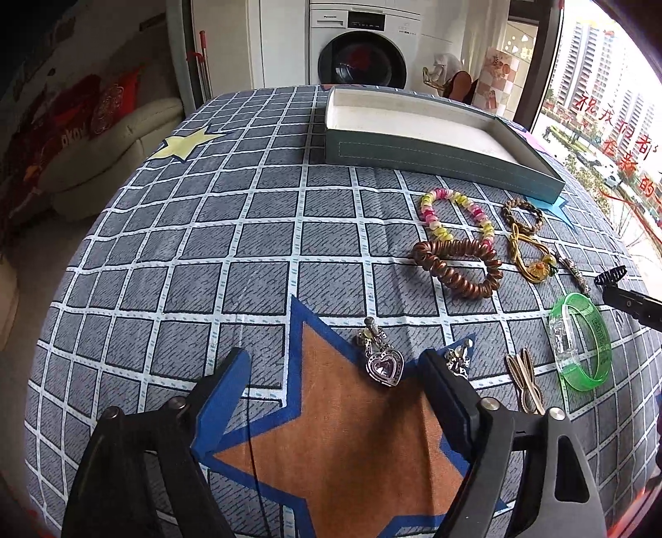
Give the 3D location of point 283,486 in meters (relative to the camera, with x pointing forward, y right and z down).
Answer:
(0.086, -0.023, 0.091)

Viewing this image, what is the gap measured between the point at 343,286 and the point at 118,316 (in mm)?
156

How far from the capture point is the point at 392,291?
146mm

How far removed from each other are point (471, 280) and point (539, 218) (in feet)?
0.479

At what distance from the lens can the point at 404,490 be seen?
0.086 metres

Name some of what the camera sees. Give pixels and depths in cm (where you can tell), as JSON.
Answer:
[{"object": "checked tablecloth", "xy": [248, 232], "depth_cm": 17.1}, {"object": "bracelets", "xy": [455, 224]}]

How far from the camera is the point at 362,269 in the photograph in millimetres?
154

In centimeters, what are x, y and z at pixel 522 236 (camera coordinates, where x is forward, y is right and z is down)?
(18.0, 16.7, -4.1)

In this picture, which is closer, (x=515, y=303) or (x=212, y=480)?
(x=212, y=480)

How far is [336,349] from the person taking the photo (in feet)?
0.414

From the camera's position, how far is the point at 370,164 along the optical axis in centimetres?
22.1

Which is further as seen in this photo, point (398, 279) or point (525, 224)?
point (525, 224)

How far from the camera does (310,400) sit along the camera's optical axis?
111 mm

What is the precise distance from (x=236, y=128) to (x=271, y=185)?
0.175 m

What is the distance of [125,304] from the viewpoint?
0.134 meters

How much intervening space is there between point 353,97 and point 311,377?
0.399 metres

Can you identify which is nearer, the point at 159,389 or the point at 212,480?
the point at 212,480

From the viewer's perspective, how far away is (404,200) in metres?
0.196
